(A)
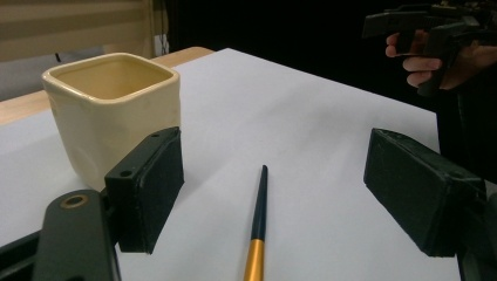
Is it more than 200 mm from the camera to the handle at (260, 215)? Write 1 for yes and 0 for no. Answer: 1
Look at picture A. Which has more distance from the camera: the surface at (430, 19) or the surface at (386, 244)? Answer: The surface at (430, 19), by depth.
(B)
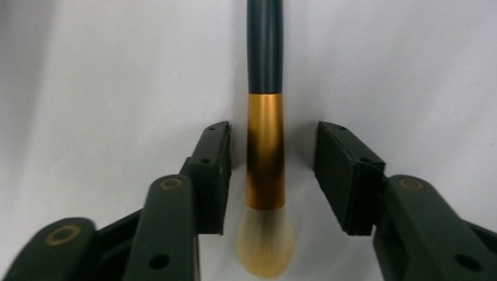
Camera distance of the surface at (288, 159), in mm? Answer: The camera is 110 mm from the surface at (288, 159).
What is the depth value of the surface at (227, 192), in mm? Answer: Its depth is about 85 mm.
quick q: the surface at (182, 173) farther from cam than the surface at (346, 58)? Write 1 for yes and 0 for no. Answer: 0
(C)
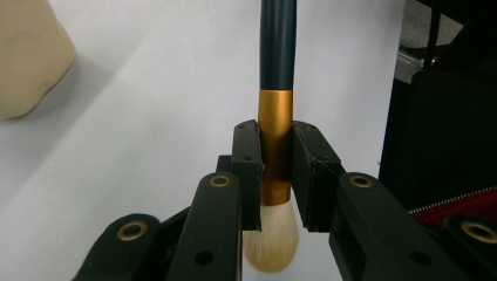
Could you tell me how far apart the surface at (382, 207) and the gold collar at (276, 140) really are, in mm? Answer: Looks like 39 mm.
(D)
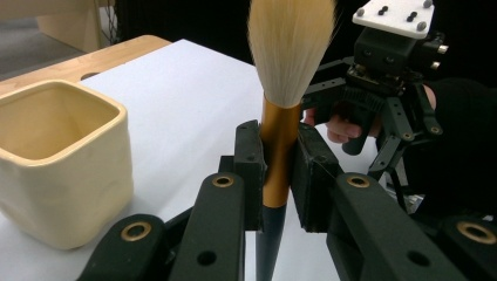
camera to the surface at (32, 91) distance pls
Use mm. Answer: Estimated at 199 mm.
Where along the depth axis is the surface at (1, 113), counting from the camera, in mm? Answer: It's about 186 mm away.
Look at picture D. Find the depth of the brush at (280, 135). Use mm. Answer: The depth is 93 mm.
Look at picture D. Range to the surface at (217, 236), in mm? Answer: 54 mm, roughly.
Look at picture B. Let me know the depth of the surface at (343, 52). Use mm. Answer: Depth: 97 mm.
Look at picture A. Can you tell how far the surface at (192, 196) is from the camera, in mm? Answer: The camera is 259 mm from the surface at (192, 196).
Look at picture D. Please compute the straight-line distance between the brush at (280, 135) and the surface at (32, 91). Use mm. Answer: I get 214 mm.
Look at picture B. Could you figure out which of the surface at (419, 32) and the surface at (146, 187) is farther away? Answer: That would be the surface at (146, 187).
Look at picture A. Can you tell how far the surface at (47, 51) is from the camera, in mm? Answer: 1325 mm from the camera.
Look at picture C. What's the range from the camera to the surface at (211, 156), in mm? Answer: It's 208 mm away.
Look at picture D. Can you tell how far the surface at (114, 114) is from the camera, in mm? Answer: About 209 mm.
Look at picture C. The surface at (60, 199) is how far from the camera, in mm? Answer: It's 177 mm away.
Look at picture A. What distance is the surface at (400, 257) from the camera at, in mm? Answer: About 234 mm.
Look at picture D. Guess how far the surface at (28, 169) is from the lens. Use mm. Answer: Looks like 148 mm.
